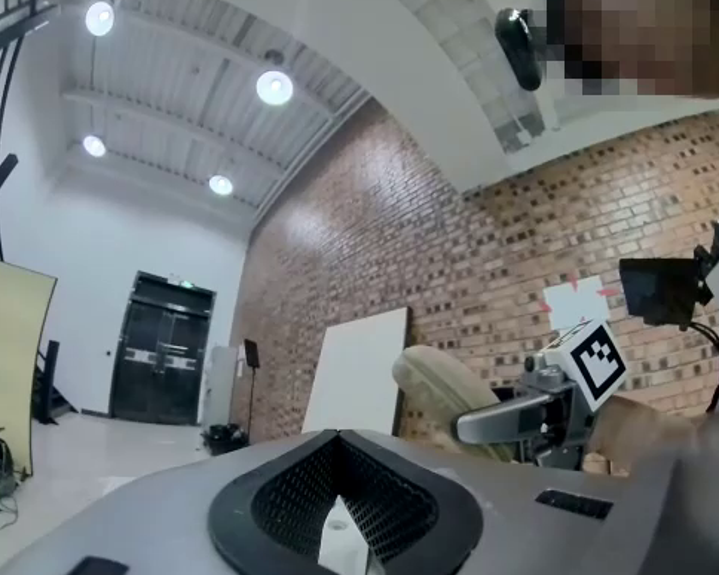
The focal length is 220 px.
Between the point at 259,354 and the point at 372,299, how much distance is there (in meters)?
2.372

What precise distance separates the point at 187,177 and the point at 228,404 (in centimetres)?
583.5

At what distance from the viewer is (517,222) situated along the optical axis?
1.232 metres

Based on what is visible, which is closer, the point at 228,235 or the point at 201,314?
the point at 201,314

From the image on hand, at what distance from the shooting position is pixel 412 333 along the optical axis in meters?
1.510

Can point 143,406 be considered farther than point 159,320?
No

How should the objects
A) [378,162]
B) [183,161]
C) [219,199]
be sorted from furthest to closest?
[219,199], [183,161], [378,162]

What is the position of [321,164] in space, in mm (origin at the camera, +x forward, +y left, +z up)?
(3700, 611, 2162)

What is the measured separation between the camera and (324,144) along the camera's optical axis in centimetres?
395.2

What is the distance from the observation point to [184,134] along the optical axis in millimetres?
3487

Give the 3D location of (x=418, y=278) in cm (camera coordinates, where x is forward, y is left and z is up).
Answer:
(162.6, -42.4, 6.9)

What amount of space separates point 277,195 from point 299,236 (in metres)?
2.498

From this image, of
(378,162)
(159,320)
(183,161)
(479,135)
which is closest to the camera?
(479,135)

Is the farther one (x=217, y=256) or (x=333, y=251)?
(x=217, y=256)

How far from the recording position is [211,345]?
4492 millimetres

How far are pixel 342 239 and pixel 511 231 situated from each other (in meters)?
1.678

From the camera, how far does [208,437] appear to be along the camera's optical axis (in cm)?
250.7

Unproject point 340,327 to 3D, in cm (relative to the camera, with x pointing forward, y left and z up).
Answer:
(196.6, 16.3, -35.6)

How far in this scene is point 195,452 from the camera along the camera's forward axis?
2251 mm

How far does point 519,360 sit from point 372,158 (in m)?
2.578

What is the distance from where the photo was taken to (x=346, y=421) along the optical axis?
1355 mm

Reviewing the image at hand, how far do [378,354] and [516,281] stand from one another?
38.04 inches

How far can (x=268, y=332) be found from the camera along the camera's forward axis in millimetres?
3193
